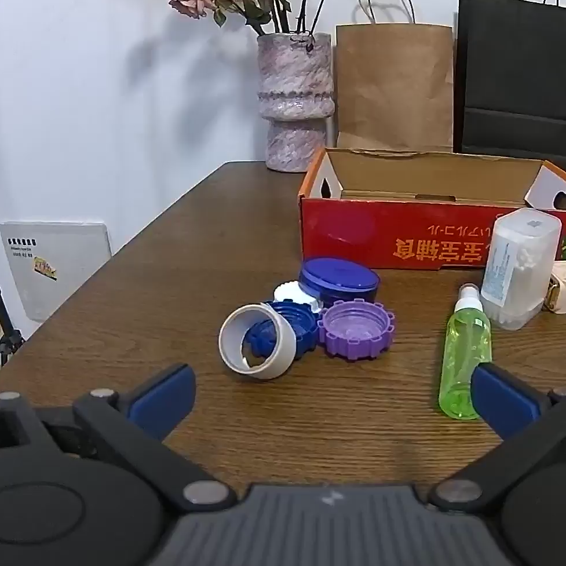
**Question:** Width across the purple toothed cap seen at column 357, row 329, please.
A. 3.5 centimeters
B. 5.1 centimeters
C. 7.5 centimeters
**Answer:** B. 5.1 centimeters

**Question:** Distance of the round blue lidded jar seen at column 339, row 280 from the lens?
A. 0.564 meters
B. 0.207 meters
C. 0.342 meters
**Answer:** C. 0.342 meters

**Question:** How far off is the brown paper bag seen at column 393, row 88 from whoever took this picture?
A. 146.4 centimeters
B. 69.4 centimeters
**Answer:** B. 69.4 centimeters

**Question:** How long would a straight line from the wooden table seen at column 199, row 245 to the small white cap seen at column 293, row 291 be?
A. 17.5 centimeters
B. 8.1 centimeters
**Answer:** A. 17.5 centimeters

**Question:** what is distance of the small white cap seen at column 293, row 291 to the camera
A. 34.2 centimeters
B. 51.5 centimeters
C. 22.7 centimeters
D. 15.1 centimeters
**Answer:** A. 34.2 centimeters

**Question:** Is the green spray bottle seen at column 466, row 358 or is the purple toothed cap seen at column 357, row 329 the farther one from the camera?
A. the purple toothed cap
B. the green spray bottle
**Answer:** A. the purple toothed cap

